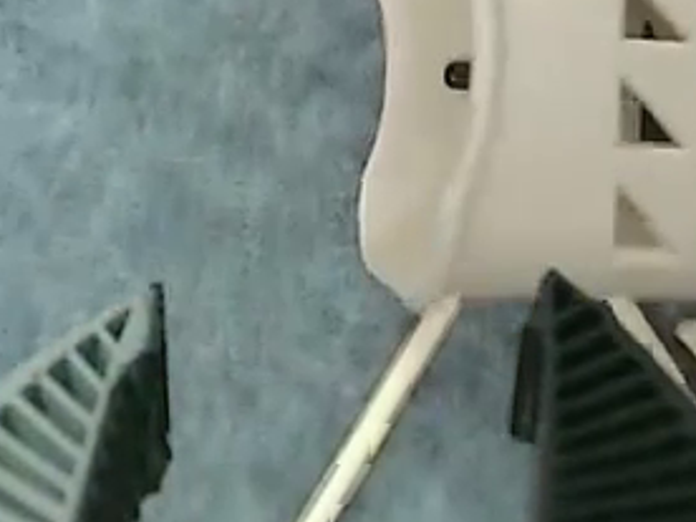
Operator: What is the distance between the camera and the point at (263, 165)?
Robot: That's 23.8 cm.
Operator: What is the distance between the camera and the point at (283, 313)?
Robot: That's 24.1 cm.
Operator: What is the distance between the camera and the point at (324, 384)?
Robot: That's 24.3 cm.
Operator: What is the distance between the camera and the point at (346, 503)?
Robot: That's 24.6 cm.
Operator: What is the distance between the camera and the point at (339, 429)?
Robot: That's 24.5 cm.
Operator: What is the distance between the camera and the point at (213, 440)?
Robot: That's 24.2 cm.
